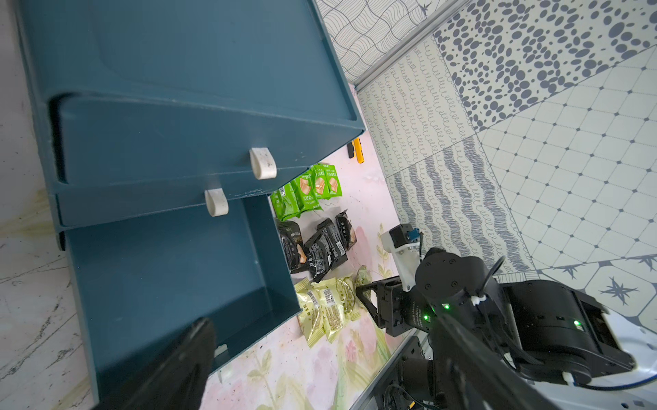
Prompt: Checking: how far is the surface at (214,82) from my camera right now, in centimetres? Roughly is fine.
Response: Around 11 cm

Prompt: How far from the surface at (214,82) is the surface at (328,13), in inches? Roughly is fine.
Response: Around 24 in

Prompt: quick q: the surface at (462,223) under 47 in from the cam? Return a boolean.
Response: True

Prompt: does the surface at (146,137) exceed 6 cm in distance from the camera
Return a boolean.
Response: True

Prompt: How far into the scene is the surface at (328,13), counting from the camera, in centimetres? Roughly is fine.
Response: Around 57 cm

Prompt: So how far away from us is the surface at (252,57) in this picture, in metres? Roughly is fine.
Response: Around 0.13 m

